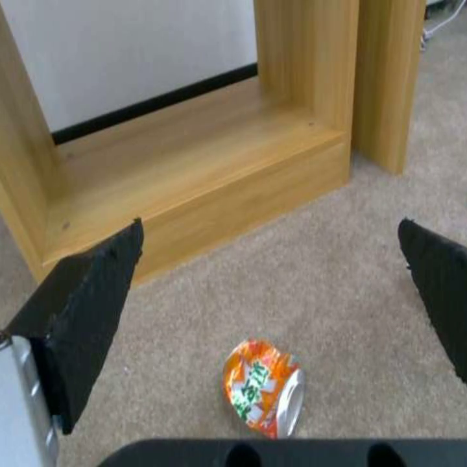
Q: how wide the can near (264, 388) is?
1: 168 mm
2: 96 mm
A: 2
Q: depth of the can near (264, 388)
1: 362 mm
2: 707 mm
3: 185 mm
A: 1
